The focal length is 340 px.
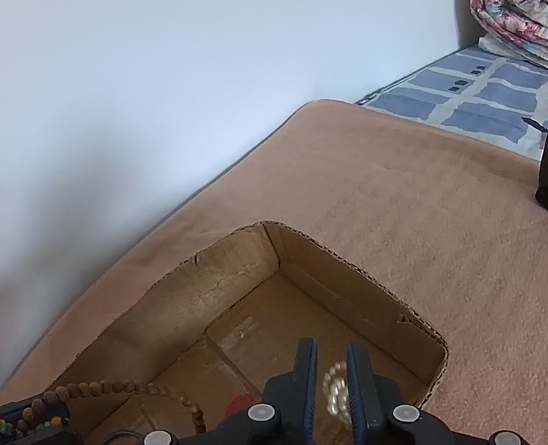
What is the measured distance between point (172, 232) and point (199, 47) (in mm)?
220

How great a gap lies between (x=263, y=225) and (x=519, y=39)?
2.943 feet

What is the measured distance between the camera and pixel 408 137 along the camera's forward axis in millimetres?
395

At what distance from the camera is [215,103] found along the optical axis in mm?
403

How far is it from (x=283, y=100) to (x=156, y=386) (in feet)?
1.327

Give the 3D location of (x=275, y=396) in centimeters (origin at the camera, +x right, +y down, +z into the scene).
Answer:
(-0.1, 4.7, 8.3)

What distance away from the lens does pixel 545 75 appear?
22.08 inches

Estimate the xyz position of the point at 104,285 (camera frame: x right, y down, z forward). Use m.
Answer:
(-0.190, 0.064, 0.333)

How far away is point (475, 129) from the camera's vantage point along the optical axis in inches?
16.16

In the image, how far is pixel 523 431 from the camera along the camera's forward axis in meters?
0.135

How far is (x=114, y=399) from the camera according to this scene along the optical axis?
0.217 meters

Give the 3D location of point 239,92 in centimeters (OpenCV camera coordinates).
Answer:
(-5.0, -17.2, 41.9)

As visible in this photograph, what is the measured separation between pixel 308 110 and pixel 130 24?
28.5 centimetres

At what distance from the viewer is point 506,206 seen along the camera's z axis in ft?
0.912

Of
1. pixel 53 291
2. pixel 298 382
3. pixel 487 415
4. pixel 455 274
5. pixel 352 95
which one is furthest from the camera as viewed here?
pixel 352 95

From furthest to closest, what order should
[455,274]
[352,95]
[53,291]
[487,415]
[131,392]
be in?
[352,95] > [53,291] > [455,274] > [131,392] > [487,415]

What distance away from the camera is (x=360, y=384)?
0.281ft

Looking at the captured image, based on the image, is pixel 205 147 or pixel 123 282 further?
pixel 205 147

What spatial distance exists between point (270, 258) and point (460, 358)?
16.4cm

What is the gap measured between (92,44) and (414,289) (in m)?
0.383

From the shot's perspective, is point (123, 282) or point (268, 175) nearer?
point (123, 282)

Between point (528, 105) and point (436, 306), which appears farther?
point (528, 105)

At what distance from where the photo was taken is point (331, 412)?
0.184 m
